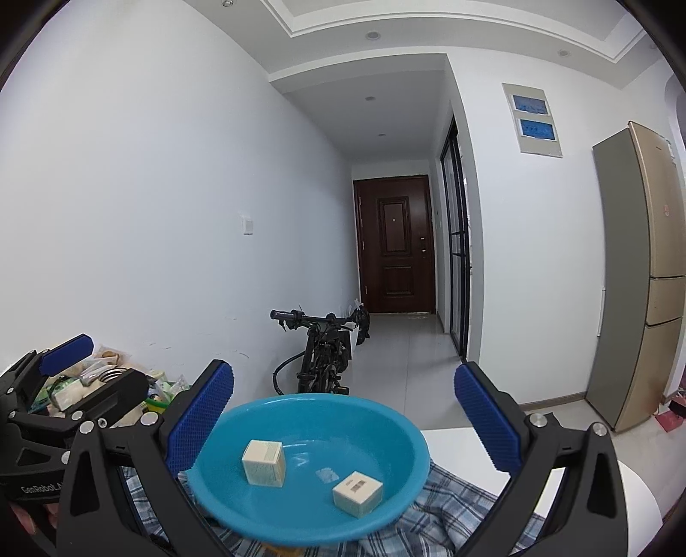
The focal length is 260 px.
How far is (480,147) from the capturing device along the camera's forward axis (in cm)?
119.1

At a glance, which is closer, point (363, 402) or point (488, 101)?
point (363, 402)

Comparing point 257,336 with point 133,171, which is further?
point 257,336

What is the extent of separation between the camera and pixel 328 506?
0.29 m

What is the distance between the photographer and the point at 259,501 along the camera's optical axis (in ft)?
0.95

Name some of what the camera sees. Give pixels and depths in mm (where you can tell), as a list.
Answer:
- white table (450,441): 419 mm
- black bicycle (322,351)
- blue plastic bowl (309,401): 475 mm
- fridge (635,274)

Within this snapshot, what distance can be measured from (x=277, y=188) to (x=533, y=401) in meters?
2.30

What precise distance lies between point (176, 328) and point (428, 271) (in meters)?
3.69

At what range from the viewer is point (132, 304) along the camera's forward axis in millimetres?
664

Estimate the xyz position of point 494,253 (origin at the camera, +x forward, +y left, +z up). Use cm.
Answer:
(127.5, -84.9, 18.1)

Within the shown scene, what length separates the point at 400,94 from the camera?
179.2 cm

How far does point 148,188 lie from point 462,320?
2.61 m

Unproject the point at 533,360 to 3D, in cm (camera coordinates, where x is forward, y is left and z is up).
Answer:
(128.3, -120.4, -46.3)

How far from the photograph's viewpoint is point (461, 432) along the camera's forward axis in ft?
1.44

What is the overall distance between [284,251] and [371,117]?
1720 mm

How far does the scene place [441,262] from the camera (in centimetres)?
334.7

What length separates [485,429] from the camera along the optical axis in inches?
2.91
